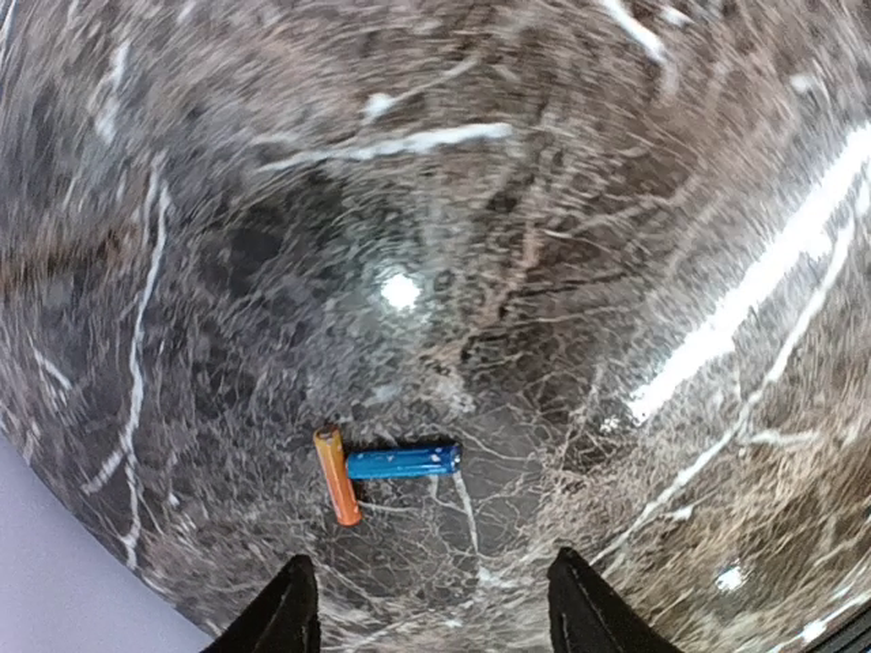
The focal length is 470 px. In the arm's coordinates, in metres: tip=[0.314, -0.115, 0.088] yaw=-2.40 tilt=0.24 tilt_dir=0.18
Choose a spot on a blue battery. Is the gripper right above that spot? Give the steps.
Blue battery: at (425, 461)
Spot straight below the gripper: (476, 420)
Offset right in the image ≈ -0.017 m
Offset up in the image ≈ -0.014 m
Image right, in the arm's axes = (cos(yaw), sin(yaw)) = (cos(-2.40), sin(-2.40)) = (-0.737, -0.675)
Image up, in the arm's axes = (-sin(yaw), cos(yaw)) = (0.675, -0.737)
Move = offset right × image right + offset up × image up = -0.017 × (-0.737, -0.675) + (-0.014) × (0.675, -0.737) = (0.003, 0.022) m
Target = tip + move = (0.314, -0.115) + (0.003, 0.022) = (0.317, -0.093) m
Length of the move = √(0.003² + 0.022²) = 0.022 m
Lined up (within 0.02 m)? 0.022 ≥ 0.02, so no
